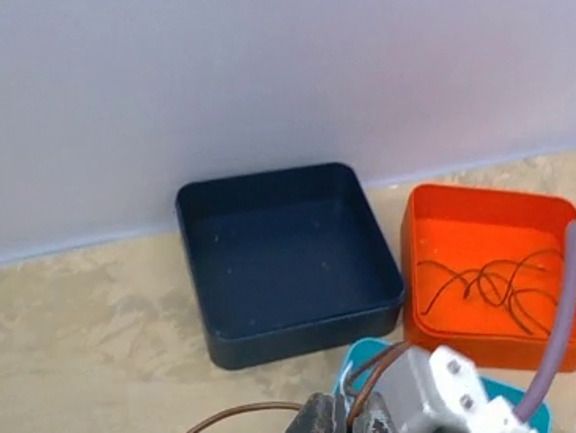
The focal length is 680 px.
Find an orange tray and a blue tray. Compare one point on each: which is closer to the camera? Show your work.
Orange tray: pixel (471, 227), depth ~ 76.1 cm
Blue tray: pixel (295, 271), depth ~ 68.9 cm
Compare the depths: 68.9 < 76.1
Closer to the camera: blue tray
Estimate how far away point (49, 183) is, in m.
0.602
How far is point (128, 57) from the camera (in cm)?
53.5
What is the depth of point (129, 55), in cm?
53.4
